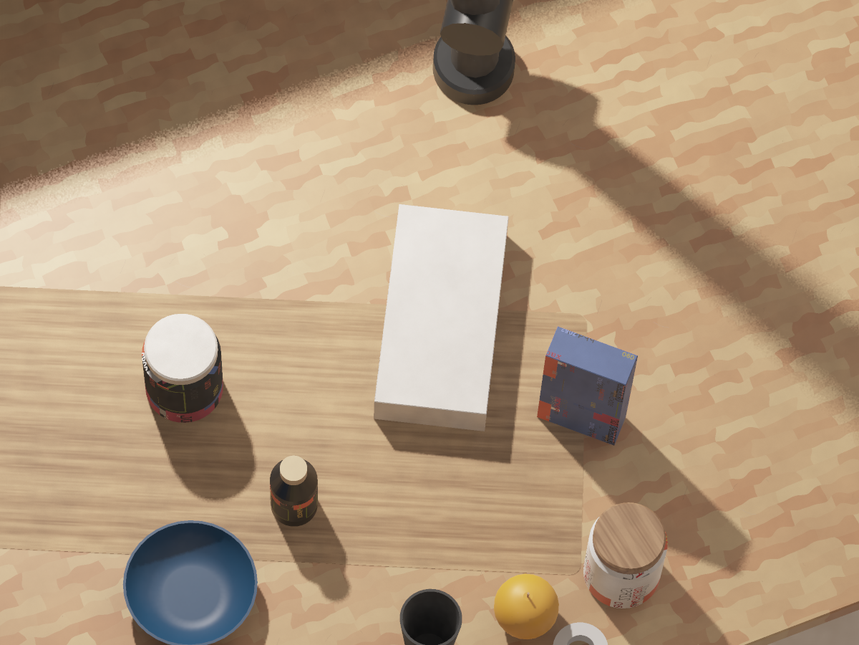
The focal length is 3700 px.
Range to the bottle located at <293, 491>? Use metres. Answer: It's about 4.07 m away.
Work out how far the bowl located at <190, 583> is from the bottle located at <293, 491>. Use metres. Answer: I'd say 0.16 m.
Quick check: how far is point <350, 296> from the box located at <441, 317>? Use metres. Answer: Estimated: 0.13 m.
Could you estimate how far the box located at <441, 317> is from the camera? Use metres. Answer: About 4.20 m.
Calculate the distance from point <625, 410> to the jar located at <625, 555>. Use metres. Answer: roughly 0.22 m
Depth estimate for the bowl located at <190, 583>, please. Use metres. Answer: Approximately 4.12 m.
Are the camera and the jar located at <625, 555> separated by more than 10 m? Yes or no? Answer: no
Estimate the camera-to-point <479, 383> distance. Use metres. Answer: That's 4.17 m.
